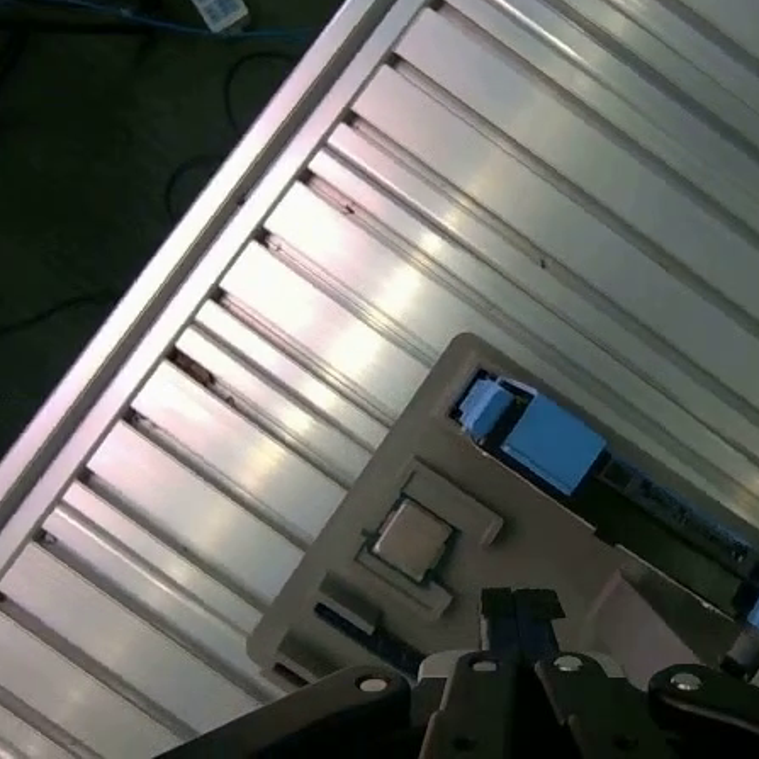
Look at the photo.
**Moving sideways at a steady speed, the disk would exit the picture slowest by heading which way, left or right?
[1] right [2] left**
[2]

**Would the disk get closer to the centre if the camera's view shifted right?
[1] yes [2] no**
[1]

